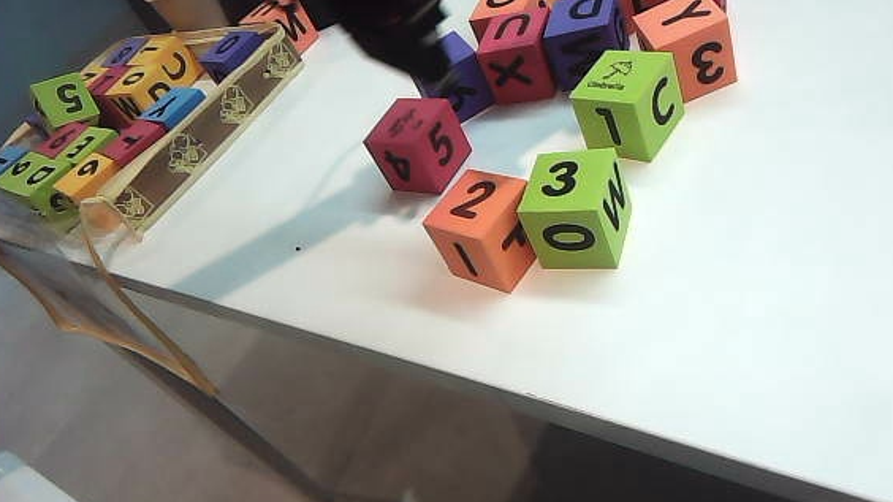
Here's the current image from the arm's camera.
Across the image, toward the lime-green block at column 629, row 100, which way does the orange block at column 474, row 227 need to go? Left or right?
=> Right.
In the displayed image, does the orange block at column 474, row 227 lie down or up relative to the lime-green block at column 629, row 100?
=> Down.
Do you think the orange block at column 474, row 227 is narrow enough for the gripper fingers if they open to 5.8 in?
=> Yes.
